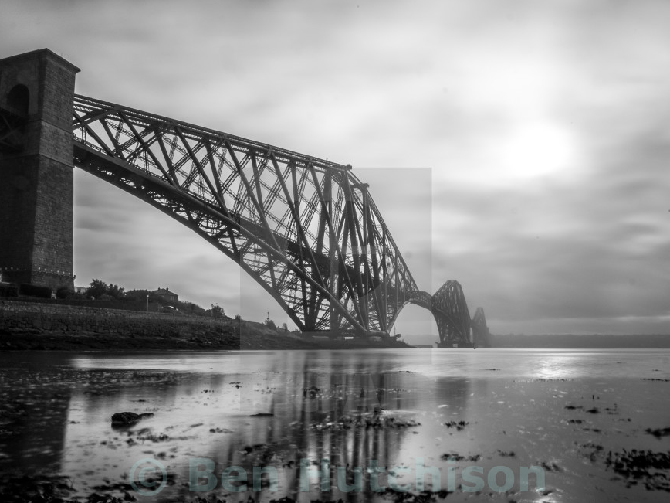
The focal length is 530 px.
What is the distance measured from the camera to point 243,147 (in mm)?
57646

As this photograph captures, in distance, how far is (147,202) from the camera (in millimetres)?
47701

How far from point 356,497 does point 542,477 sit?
7.69 feet

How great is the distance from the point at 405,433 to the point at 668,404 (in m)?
8.93

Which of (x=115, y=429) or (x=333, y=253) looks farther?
(x=333, y=253)

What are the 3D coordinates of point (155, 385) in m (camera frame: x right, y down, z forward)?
(-4.98, 3.70, 14.70)

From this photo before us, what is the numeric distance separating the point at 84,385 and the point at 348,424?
8.13 meters

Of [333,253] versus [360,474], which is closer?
[360,474]

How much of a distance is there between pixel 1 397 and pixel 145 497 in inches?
312

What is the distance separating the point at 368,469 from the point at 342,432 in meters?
2.28

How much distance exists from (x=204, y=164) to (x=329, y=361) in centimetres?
2588

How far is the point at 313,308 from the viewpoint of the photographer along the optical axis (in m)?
66.9

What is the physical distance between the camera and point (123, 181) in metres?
45.4

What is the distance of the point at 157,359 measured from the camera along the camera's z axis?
2784 cm

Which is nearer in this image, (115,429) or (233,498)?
(233,498)

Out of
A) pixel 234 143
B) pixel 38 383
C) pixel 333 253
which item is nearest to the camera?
pixel 38 383

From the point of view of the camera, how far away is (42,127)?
3486 cm

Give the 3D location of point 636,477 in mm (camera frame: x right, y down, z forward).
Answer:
(3493, 2613, 6128)

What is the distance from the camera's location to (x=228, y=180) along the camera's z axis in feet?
173

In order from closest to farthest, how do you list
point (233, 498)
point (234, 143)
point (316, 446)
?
point (233, 498) < point (316, 446) < point (234, 143)

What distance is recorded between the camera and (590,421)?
1028cm

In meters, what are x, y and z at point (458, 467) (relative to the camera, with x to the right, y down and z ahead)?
(1.49, 2.61, 6.42)

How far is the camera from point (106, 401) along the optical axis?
36.5 ft
